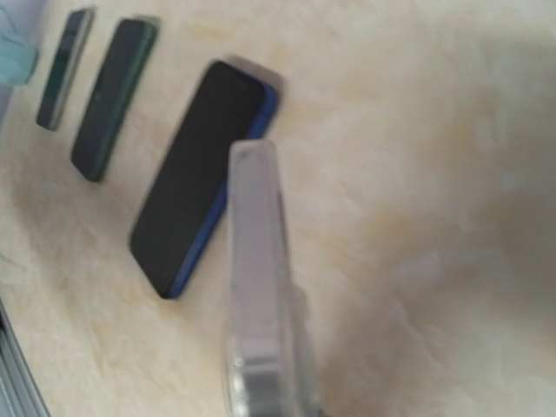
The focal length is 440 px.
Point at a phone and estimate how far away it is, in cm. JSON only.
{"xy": [232, 108], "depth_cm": 25.2}
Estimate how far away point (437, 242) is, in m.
0.172
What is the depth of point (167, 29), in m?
0.341
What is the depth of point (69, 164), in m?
0.423
